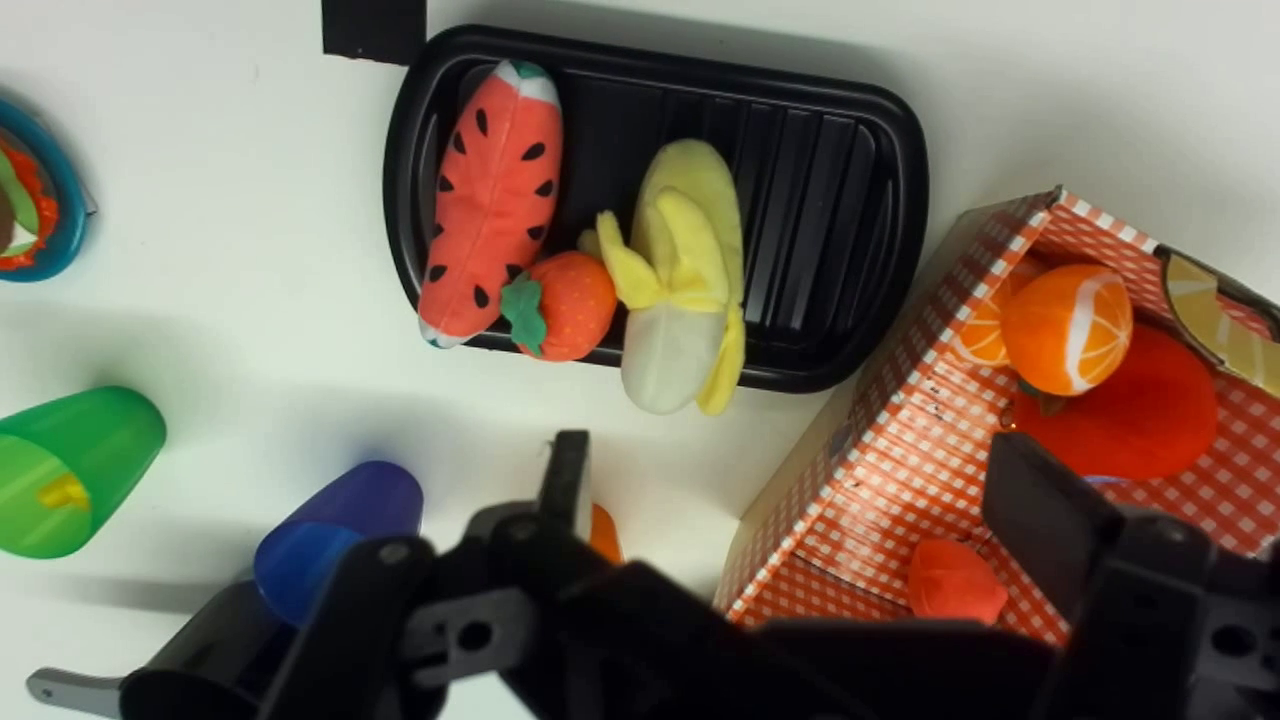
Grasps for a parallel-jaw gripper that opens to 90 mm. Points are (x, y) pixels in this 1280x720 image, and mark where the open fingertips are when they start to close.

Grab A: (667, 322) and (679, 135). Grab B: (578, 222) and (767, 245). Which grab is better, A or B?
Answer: B

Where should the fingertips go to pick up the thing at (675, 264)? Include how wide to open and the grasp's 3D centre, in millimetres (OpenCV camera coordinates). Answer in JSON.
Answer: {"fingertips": [[588, 362], [618, 194]], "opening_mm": 85, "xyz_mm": [-19, -38, 348]}

